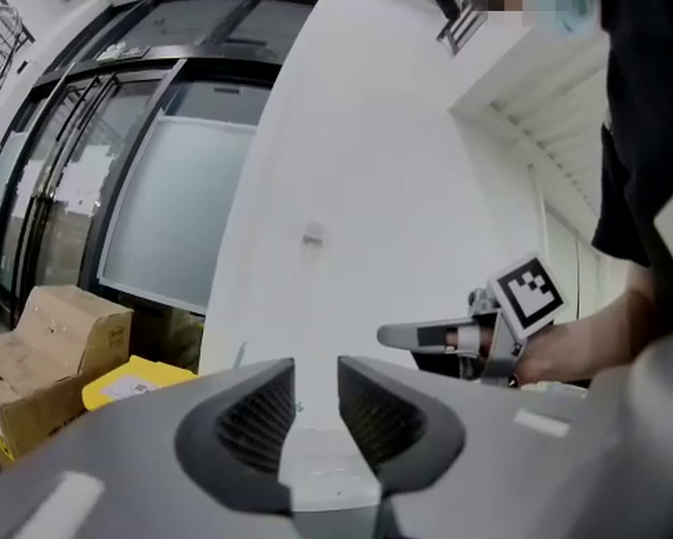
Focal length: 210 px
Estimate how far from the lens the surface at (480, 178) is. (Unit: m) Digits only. 1.263
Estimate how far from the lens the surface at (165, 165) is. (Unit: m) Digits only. 0.999
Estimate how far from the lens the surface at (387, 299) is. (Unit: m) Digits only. 0.968
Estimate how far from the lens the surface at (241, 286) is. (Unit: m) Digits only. 0.778
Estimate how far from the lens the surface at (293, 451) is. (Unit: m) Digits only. 0.605
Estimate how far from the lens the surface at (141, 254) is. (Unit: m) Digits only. 0.948
